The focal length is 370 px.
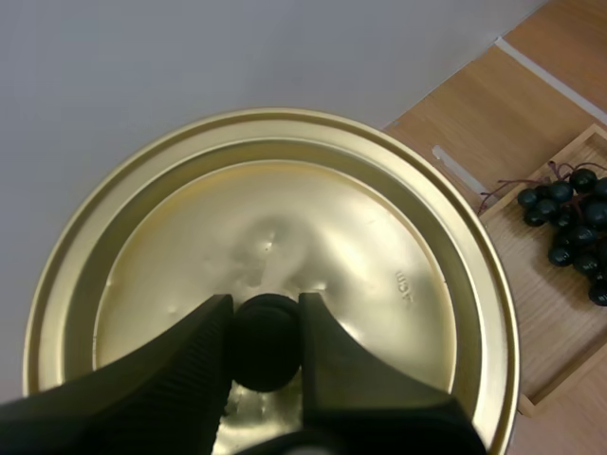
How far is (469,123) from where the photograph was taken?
42.8 centimetres

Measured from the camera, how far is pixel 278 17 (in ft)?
0.662

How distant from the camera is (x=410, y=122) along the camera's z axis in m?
0.437

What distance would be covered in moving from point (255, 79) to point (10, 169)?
13.6cm

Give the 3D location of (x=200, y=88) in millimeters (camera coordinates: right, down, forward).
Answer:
(-61, -77, 204)

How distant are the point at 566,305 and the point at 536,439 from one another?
12.4 cm

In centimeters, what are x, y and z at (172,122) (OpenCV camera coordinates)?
(-7.9, -5.9, 20.9)

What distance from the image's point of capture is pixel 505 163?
16.05 inches

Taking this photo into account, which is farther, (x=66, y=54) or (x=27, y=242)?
(x=27, y=242)

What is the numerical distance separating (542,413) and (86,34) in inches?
16.70

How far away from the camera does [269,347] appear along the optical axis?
0.114m

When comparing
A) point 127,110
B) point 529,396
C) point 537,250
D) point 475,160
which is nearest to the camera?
point 127,110

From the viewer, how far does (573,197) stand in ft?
1.139

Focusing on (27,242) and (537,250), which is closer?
(27,242)

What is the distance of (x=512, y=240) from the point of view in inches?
14.68

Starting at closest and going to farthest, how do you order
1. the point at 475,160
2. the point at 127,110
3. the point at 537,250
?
the point at 127,110 → the point at 537,250 → the point at 475,160

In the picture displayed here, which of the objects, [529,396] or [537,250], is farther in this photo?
[537,250]

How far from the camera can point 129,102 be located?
0.592 feet

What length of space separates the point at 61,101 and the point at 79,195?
0.064 meters

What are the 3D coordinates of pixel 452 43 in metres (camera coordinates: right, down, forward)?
(0.147, -0.190, 0.378)

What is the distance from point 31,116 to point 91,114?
0.079ft

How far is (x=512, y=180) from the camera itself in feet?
1.307

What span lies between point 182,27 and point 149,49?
0.061 ft
